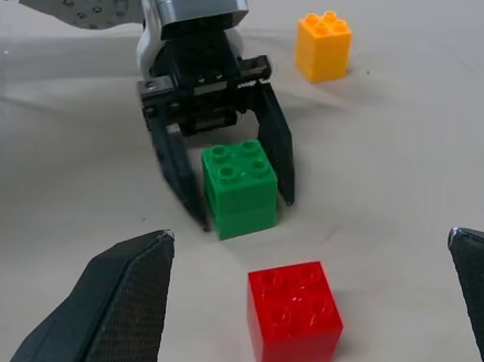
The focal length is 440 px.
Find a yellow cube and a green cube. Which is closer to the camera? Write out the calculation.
Yellow cube: pixel (323, 45), depth ≈ 32.0 cm
Green cube: pixel (240, 189), depth ≈ 21.7 cm
Compare the depths: 21.7 < 32.0
Answer: green cube
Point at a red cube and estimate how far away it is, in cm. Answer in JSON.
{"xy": [296, 318], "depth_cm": 16.8}
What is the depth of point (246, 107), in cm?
27.0
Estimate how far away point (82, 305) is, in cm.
6.6
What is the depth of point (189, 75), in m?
0.233
